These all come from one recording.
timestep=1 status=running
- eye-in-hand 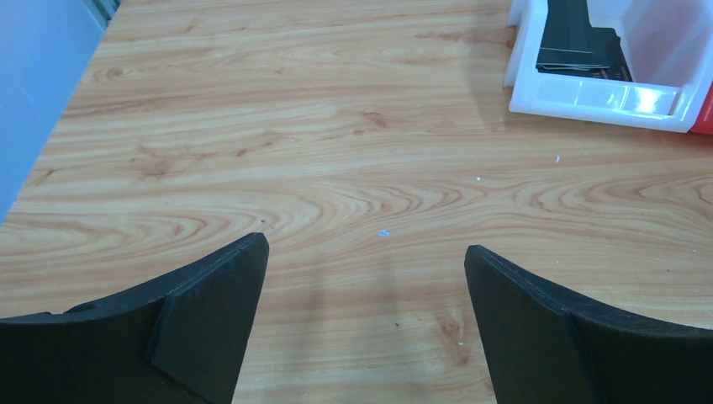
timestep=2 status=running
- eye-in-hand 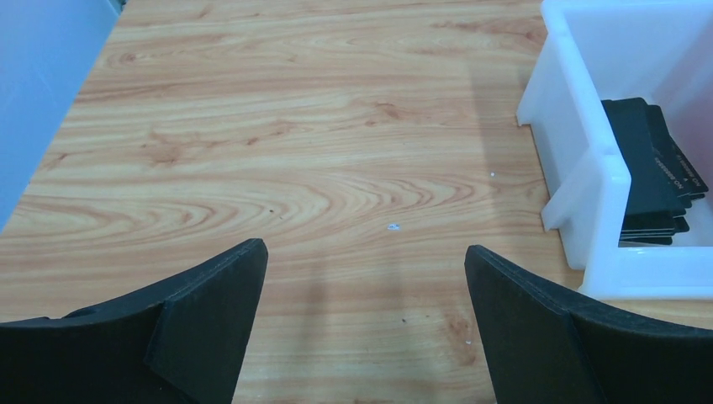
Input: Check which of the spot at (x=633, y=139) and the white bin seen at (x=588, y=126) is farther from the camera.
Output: the spot at (x=633, y=139)
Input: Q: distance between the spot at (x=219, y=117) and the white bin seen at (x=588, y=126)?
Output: 269 mm
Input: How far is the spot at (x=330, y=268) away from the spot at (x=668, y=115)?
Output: 267 mm
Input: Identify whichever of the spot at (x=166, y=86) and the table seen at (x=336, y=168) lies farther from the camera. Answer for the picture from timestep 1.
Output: the spot at (x=166, y=86)
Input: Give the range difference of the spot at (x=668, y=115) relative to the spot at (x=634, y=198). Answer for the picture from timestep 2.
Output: 44 mm
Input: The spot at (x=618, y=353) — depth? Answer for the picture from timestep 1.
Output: 61 mm
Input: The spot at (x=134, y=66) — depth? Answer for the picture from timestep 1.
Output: 361 mm
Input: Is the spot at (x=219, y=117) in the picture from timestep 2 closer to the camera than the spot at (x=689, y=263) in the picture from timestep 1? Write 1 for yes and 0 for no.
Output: 0
